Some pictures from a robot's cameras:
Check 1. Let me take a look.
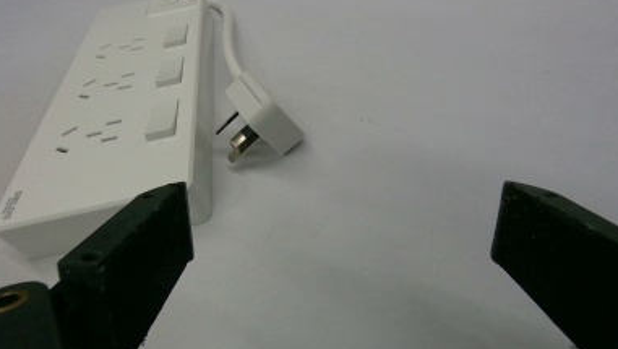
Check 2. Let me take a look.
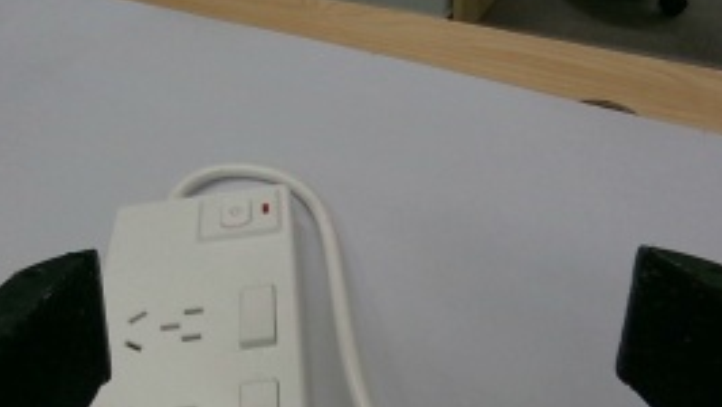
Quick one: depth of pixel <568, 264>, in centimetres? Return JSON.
{"estimate_cm": 27.2}
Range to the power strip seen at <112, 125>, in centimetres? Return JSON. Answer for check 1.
{"estimate_cm": 17.7}
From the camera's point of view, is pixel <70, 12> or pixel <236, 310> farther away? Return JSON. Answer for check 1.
{"estimate": "pixel <70, 12>"}
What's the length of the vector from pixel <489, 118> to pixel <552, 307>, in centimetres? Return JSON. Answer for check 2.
{"estimate_cm": 13.6}
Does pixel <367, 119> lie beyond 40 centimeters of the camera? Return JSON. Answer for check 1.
{"estimate": false}
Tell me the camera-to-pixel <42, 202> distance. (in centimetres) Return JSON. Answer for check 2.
{"estimate_cm": 32.2}
